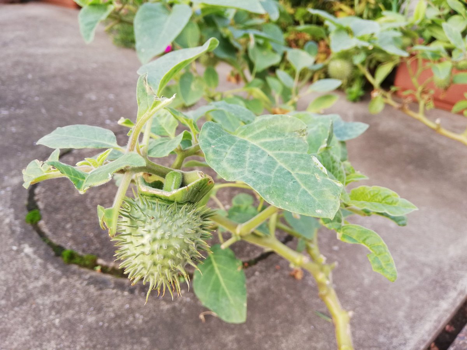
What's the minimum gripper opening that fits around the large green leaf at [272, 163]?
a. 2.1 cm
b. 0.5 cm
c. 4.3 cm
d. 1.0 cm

c. 4.3 cm

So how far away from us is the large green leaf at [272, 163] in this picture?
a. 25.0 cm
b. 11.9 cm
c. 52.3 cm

a. 25.0 cm

